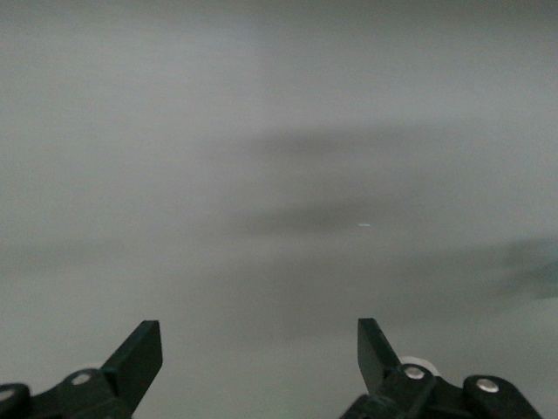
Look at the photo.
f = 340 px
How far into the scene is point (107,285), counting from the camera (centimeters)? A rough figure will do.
44 centimeters
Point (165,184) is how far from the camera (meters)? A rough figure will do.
0.40 meters
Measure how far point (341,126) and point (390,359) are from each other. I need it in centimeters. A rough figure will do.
33 centimeters
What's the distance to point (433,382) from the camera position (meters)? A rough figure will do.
0.10 meters
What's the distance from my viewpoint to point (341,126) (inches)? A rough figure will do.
16 inches
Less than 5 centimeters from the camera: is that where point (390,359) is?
No
